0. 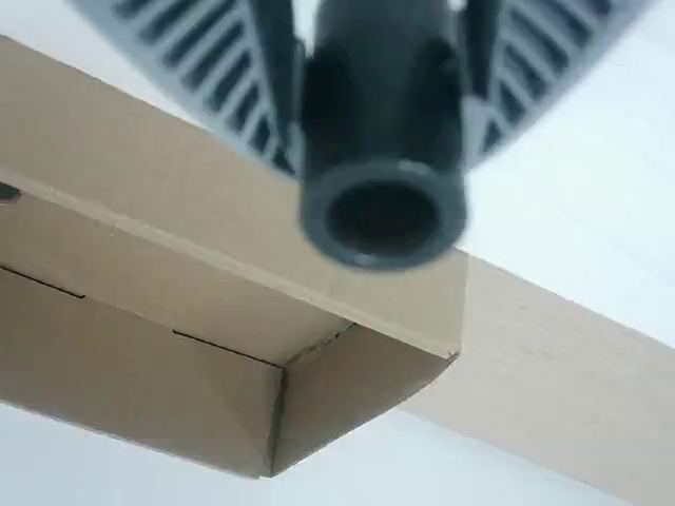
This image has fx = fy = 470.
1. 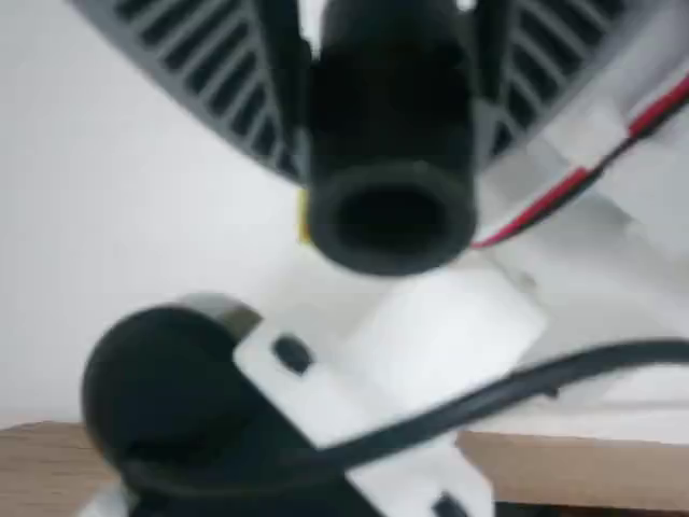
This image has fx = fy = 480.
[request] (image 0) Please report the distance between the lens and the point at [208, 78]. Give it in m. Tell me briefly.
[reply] Close to 0.098 metres.
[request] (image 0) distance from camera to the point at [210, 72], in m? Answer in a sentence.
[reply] It's about 0.098 metres away.
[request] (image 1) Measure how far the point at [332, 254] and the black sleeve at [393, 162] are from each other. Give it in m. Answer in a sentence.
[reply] I'd say 0.024 metres.
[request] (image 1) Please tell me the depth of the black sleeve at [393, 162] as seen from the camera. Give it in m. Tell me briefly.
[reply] 0.073 metres.
